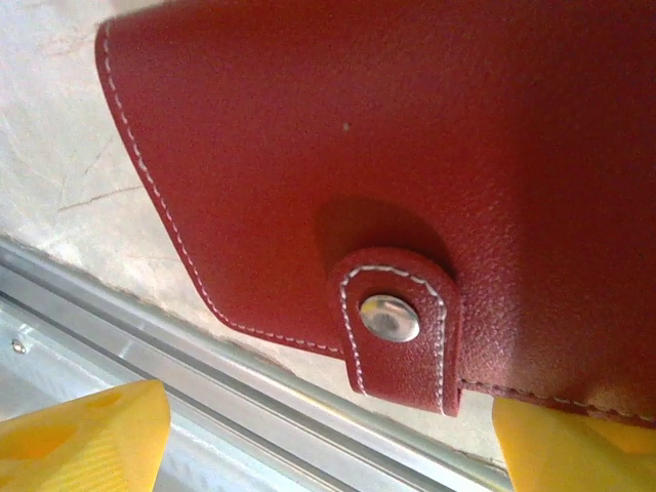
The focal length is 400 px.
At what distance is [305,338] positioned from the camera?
0.094 meters

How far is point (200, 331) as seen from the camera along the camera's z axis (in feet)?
0.457

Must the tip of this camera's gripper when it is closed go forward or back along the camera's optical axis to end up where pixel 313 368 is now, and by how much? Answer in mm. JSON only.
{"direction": "forward", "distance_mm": 26}

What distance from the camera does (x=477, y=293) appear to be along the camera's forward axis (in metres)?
0.063

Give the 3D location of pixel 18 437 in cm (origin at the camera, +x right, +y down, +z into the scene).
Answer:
(-5.3, 3.3, 6.9)

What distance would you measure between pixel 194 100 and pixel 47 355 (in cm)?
23.1

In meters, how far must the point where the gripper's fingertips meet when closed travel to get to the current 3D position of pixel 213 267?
0.041

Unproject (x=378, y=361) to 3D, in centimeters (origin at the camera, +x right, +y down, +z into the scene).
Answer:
(1.1, 2.2, 7.9)

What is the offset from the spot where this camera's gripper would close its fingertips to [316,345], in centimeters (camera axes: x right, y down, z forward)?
(-0.3, -1.2, 0.2)

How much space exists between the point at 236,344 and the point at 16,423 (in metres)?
0.067

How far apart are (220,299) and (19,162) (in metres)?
0.099

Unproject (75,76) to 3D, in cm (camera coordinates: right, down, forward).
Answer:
(-6.5, -4.5, 10.4)

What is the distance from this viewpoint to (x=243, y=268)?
3.47 inches

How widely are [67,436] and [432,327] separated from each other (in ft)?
0.213

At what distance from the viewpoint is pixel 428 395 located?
7.9 cm

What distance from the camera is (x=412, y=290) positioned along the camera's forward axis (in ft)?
0.211

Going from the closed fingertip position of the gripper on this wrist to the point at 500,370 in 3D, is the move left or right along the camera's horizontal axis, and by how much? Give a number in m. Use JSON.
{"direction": "right", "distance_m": 0.030}

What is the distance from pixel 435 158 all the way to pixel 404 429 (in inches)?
3.44

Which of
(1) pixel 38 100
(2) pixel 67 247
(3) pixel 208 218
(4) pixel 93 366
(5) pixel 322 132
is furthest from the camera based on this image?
(4) pixel 93 366

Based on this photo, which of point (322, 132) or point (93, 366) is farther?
point (93, 366)

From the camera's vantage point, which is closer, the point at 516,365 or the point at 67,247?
the point at 516,365

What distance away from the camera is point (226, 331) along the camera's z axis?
0.434ft

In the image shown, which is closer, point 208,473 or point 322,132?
point 322,132

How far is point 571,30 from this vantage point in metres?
0.042

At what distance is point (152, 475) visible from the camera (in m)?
0.086

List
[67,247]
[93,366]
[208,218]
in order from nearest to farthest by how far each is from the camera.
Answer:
1. [208,218]
2. [67,247]
3. [93,366]

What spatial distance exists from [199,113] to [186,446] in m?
0.187
